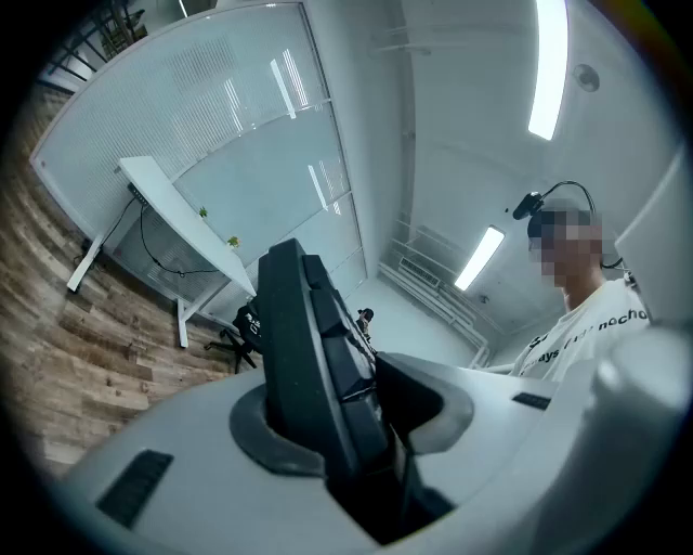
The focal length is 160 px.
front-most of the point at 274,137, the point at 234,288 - The point at 274,137
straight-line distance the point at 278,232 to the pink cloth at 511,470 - No pink cloth visible
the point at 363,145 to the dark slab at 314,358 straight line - 7 ft
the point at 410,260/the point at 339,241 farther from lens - The point at 410,260
